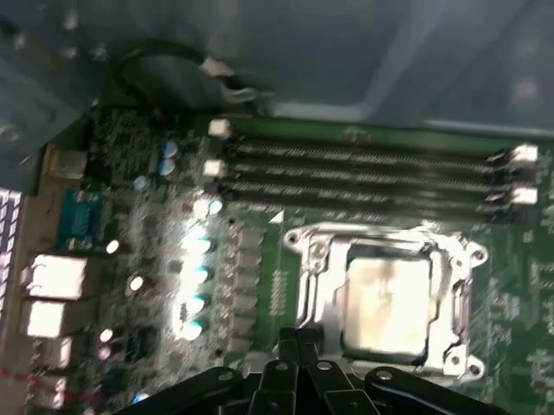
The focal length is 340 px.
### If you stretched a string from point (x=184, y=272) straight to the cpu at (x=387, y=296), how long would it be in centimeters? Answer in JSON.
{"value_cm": 10.2}

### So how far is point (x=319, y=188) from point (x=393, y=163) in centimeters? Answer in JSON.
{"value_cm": 4.1}

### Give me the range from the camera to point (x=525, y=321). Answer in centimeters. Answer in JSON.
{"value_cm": 17.1}

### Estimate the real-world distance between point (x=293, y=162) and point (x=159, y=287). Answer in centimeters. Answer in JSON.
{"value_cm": 9.5}

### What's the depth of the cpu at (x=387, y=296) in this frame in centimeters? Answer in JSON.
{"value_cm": 16.6}

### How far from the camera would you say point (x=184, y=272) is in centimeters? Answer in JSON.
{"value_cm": 17.7}

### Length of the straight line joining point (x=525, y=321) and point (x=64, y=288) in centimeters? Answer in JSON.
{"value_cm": 22.1}

